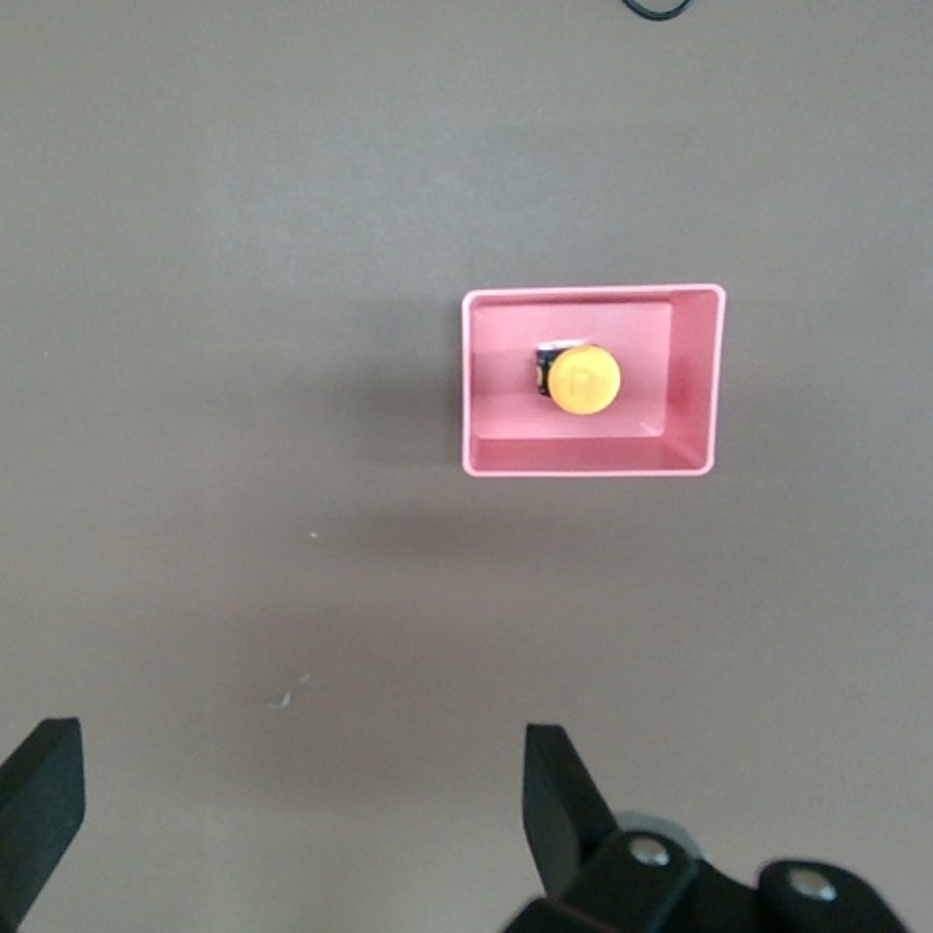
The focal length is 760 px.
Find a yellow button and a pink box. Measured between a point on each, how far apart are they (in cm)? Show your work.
Yellow button: pixel (582, 380), depth ≈ 42.3 cm
Pink box: pixel (659, 329), depth ≈ 48.7 cm
Offset in the image plane ≈ 8.1 cm
Depth offset = 48.7 - 42.3 = 6.4 cm
Distance = √(offset in the image plane² + depth offset²) = √(8.1² + 6.4²) = 10.3 cm
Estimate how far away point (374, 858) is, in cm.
60.3
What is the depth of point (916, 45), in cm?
43.7
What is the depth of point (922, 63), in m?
0.44
